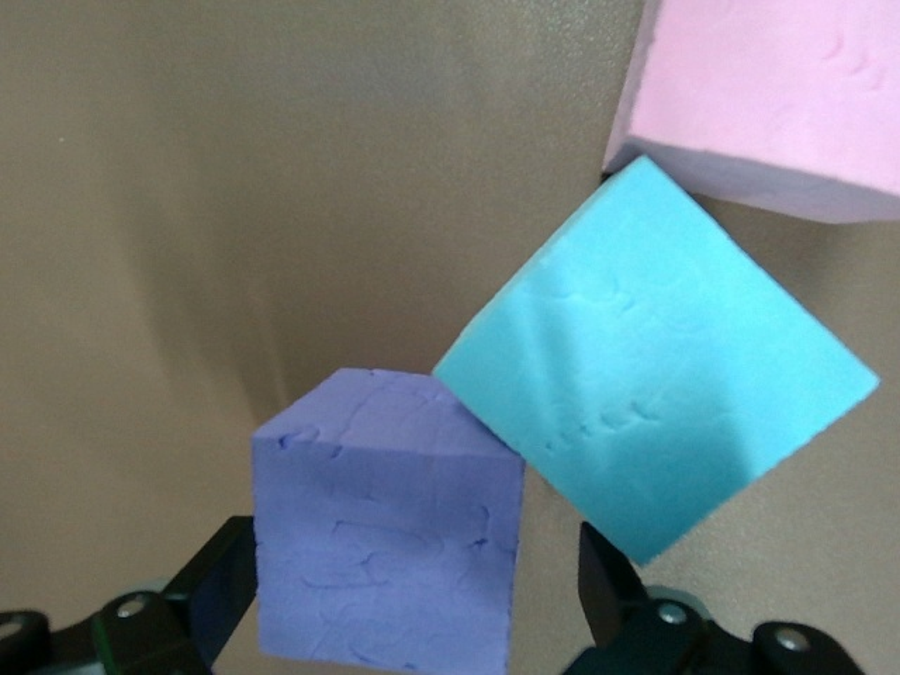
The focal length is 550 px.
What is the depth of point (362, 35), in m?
0.158
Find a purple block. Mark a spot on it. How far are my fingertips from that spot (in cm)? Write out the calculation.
Where the fingertips would meet: at (420, 549), depth ≈ 16.4 cm
Purple block: at (380, 533), depth ≈ 12.2 cm
Forward = object depth - fingertip depth = 12.2 - 16.4 = -4.2 cm
Right of the fingertips ≈ -0.6 cm
Down from the fingertips ≈ -1.9 cm
Distance = √(forward² + right² + down²) = √((-4.2)² + (-0.6)² + (-1.9)²) = 4.6 cm
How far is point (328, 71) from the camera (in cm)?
16.2
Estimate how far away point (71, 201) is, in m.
0.185
